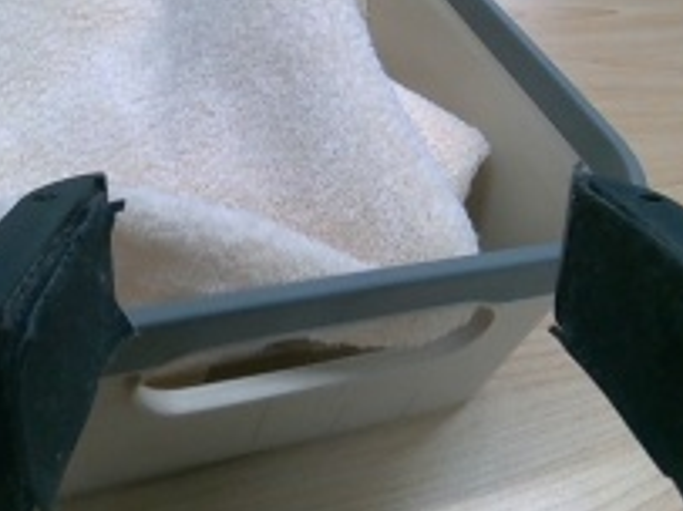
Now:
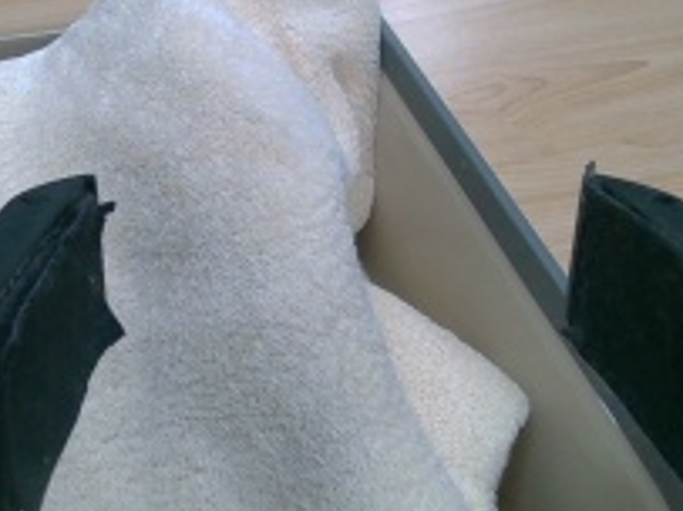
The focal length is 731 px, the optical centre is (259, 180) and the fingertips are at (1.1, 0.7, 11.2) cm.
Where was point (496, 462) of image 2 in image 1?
[463, 183]
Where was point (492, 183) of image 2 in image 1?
out of view
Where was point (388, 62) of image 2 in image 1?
out of view
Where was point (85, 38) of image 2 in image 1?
out of view
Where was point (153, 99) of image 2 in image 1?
out of view
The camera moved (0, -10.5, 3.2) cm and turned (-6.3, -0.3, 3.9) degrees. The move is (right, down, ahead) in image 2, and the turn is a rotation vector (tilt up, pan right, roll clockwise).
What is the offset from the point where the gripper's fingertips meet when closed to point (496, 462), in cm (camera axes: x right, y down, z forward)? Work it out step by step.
In image 1: (463, 183)
Lens distortion: small
With the camera's turn undone = (463, 183) rotated by (6.3, 0.3, -3.9) degrees = (465, 88)
Disparity in y = 88 − 462 = -374 px
Pixels from centre = 88 − 180 = -92 px
Depth = (focal length × move down − pixels from centre × move ahead) ÷ disparity = (731 × (-10.5) − (-92) × 3.2) ÷ (-374) = (-7675.5 − (-294.4)) ÷ (-374) = -7381.1 ÷ (-374) = 19.7 cm
Right of the camera = (x − centre x) × depth ÷ focal length = (496 − 259) × 19.7 ÷ 731 = 6.4 cm
Down from the camera = (y − centre y) × depth ÷ focal length = (462 − 180) × 19.7 ÷ 731 = 7.6 cm
From the fingertips = (right, down, depth) − fingertips = (6.4, 7.6, 19.7) − (1.1, 0.7, 11.2) = (5.3, 6.9, 8.5) cm
Is that point where the fingertips would close? no
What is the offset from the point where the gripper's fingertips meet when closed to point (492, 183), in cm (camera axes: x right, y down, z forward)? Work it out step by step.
In image 1: out of view, so can't triangulate
Estimated depth ≈ 21.4 cm
Right of the camera = (x − centre x) × depth ÷ focal length = (492 − 259) × 21.4 ÷ 731 = 6.8 cm
Down from the camera = (y − centre y) × depth ÷ focal length = (183 − 180) × 21.4 ÷ 731 = 0.1 cm
From the fingertips = (right, down, depth) − fingertips = (6.8, 0.1, 21.4) − (1.1, 0.7, 11.2) = (5.7, -0.6, 10.2) cm
Is that point where the fingertips would close? no
